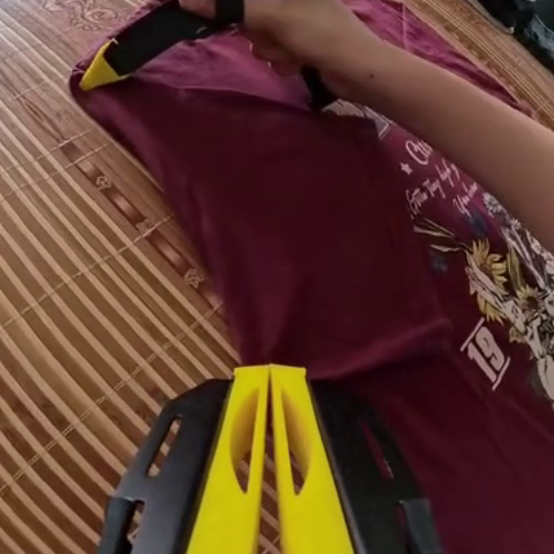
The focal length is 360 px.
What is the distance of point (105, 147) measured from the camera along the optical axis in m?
0.31

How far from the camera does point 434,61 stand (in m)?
0.58

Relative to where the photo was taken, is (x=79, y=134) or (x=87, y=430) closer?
(x=87, y=430)

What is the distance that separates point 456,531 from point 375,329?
0.21m

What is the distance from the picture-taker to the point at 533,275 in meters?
0.42

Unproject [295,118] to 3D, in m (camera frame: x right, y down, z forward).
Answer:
(0.019, -0.169, 0.376)

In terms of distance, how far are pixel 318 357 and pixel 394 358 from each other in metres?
0.07

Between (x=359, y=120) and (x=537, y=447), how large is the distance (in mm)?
425

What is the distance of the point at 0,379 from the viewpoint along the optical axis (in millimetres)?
197

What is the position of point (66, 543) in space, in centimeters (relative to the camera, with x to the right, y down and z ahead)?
(-13.9, 16.3, 16.6)

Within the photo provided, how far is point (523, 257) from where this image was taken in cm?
42.8

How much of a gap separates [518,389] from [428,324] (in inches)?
5.97

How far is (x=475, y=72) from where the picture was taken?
63.7cm

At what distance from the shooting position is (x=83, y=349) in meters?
0.23

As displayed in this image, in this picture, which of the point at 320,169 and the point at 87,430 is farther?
the point at 320,169

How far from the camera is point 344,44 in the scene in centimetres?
30.1

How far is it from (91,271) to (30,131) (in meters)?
0.17

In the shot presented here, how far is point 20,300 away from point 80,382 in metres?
0.08

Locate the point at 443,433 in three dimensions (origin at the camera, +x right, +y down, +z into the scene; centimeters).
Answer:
(15.5, 13.5, 29.1)

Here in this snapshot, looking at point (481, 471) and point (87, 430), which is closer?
point (87, 430)

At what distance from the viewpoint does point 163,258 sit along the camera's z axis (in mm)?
279
